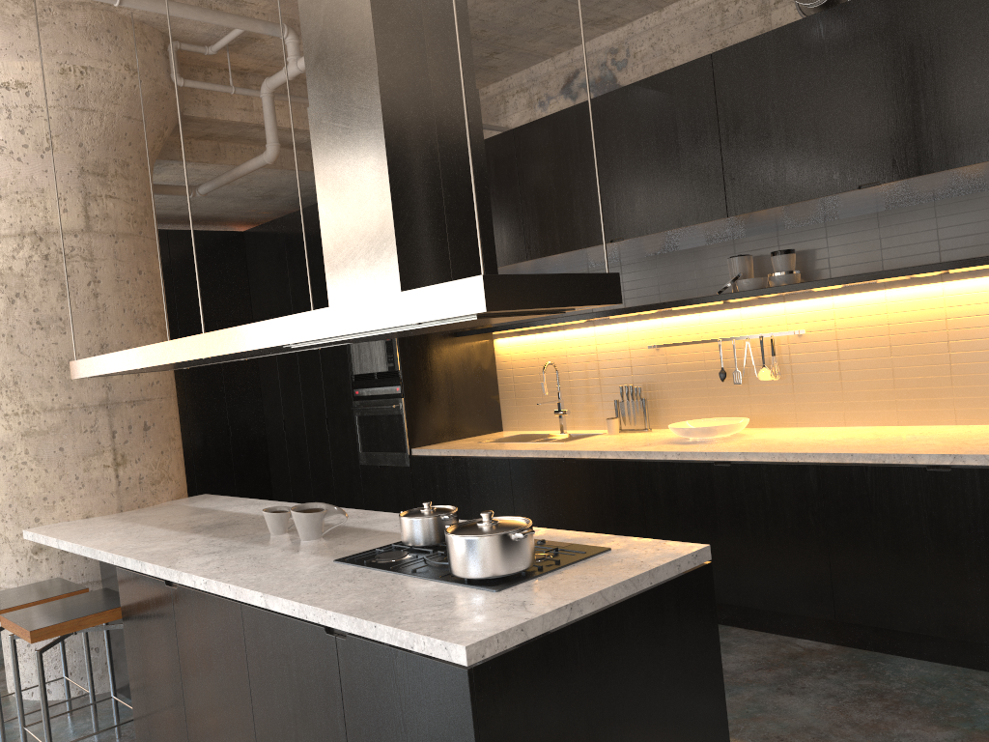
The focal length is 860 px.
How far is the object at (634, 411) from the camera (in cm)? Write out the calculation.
Edges: (631, 385), (631, 431)
True span ≈ 32.8 cm
Apparent span = 431 − 385 = 46 px
Depth = focal length × true span / apparent span = 860 × 32.8 / 46 = 613.2 cm
